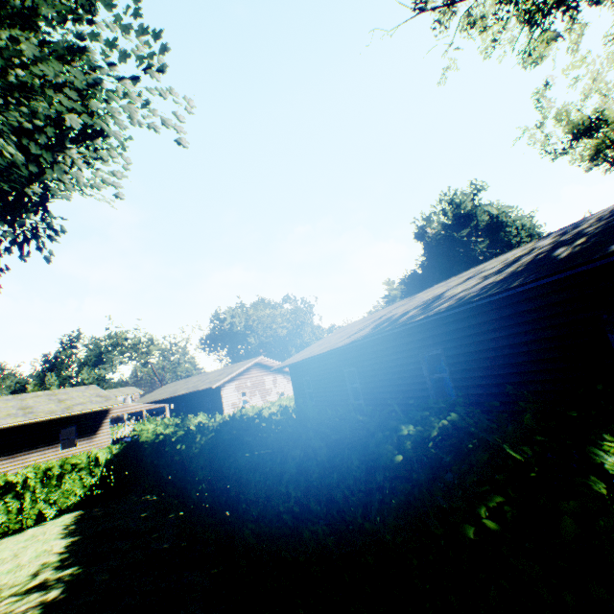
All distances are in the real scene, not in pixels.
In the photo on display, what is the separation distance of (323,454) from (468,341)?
7.00 metres

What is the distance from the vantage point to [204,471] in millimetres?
5715

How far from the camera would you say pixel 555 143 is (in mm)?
26625

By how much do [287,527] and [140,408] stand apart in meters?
26.5

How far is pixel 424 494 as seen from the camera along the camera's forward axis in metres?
2.39

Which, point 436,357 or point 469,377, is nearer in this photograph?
point 469,377

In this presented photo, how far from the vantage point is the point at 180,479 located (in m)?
8.08

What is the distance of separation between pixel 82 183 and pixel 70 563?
38.3 feet

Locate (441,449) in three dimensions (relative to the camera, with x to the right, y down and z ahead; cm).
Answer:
(97, 103, 222)

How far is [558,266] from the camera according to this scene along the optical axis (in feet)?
19.0

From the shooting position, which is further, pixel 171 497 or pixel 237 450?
pixel 171 497

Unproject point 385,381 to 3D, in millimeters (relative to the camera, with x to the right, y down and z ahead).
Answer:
(3082, 2931, 12102)

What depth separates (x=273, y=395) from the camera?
110 ft

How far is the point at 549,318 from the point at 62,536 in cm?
1616

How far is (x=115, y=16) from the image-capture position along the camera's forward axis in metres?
9.23

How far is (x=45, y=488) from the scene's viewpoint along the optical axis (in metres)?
12.7

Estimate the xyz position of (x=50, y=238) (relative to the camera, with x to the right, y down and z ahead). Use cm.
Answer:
(-946, -253, 1131)

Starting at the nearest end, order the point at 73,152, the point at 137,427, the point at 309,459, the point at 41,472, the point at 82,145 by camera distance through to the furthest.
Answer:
the point at 309,459 → the point at 73,152 → the point at 82,145 → the point at 41,472 → the point at 137,427

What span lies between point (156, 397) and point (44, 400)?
13.6 m

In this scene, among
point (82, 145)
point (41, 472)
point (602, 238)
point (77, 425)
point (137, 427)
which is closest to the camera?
point (602, 238)

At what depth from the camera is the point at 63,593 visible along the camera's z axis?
6902mm

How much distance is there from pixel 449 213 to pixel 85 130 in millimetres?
56794

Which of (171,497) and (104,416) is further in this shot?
(104,416)
